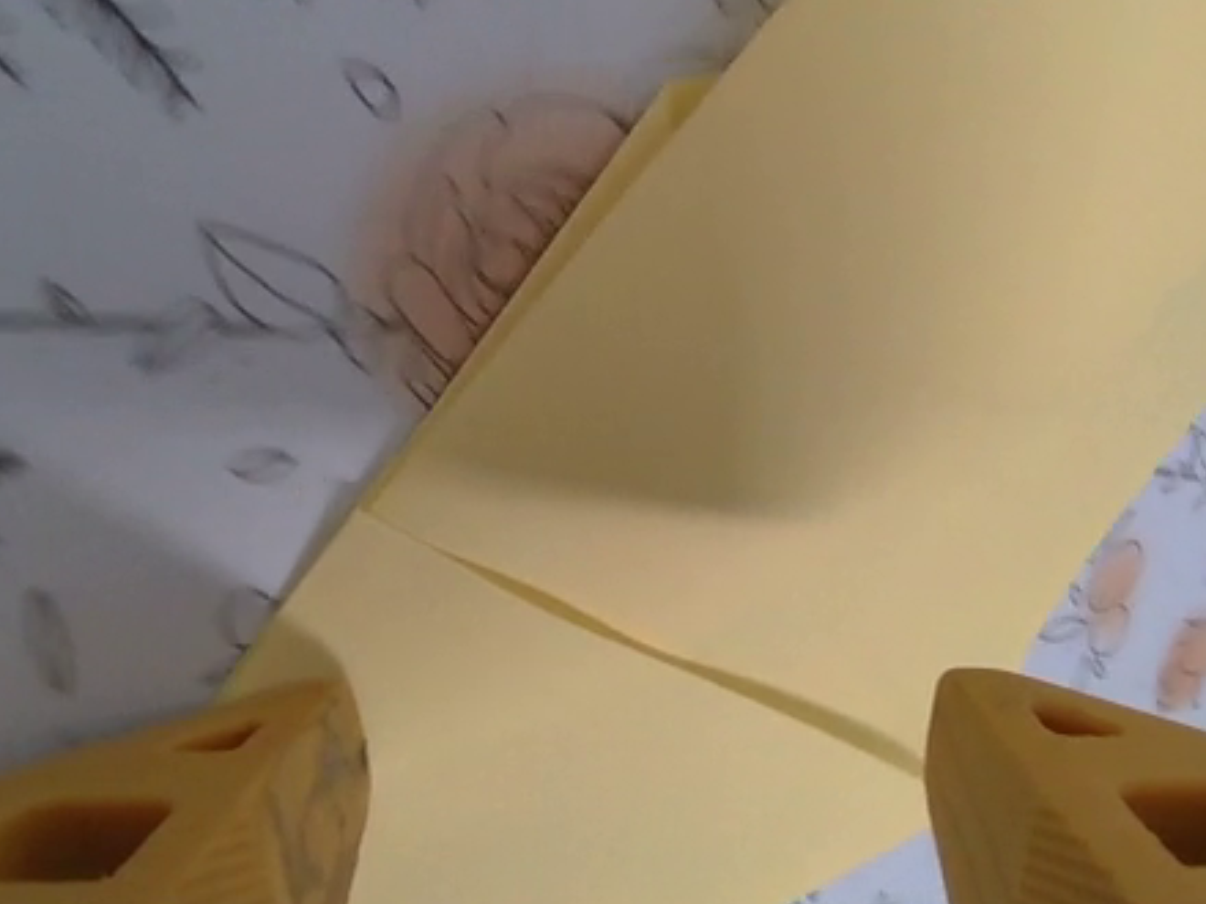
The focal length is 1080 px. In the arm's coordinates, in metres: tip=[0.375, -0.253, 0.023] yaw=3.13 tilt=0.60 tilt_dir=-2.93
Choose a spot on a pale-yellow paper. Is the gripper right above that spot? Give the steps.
Pale-yellow paper: at (785, 450)
Going straight down, the gripper lands at: (568, 657)
Offset right in the picture: about 0.025 m
Offset up in the picture: about 0.016 m
Picture right, in the arm's axes = (cos(yaw), sin(yaw)) = (cos(3.13), sin(3.13)) = (-1.000, 0.012)
Picture up, in the arm's axes = (-sin(yaw), cos(yaw)) = (-0.012, -1.000)
Move = offset right * picture right + offset up * picture up = 0.025 * (-1.000, 0.012) + 0.016 * (-0.012, -1.000) = (-0.025, -0.016) m
Goal = tip + move = (0.375, -0.253) + (-0.025, -0.016) = (0.350, -0.269) m
Distance to move = sqrt((-0.025)^2 + (-0.016)^2) = 0.030 m
Lined up (within 0.02 m)? 0.030 >= 0.02, so no
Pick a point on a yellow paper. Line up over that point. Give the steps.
Yellow paper: at (585, 812)
Going straight down, the gripper lands at: (568, 657)
Offset right in the picture: about 0.001 m
Offset up in the picture: about -0.020 m
Picture right, in the arm's axes = (cos(yaw), sin(yaw)) = (cos(3.13), sin(3.13)) = (-1.000, 0.012)
Picture up, in the arm's axes = (-sin(yaw), cos(yaw)) = (-0.012, -1.000)
Move = offset right * picture right + offset up * picture up = 0.001 * (-1.000, 0.012) + (-0.020) * (-0.012, -1.000) = (-0.001, 0.020) m
Goal = tip + move = (0.375, -0.253) + (-0.001, 0.020) = (0.374, -0.233) m
Distance to move = sqrt((-0.001)^2 + 0.020^2) = 0.02002 m
Lined up before moving (within 0.02 m)? 0.02002 >= 0.02, so no
